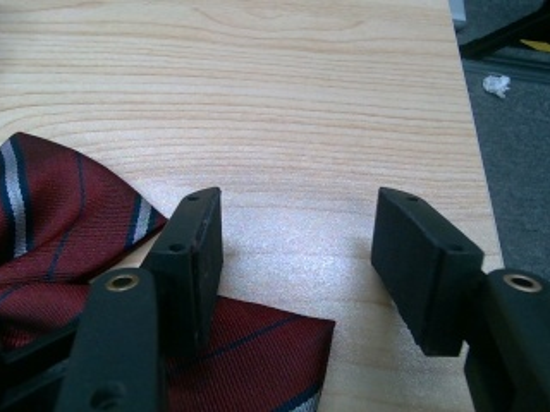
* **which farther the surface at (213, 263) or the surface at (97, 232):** The surface at (97, 232)
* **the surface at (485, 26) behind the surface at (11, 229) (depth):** 1.072 m
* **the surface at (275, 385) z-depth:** 0.092 m
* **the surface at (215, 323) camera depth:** 0.096 m
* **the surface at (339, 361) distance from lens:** 0.098 m
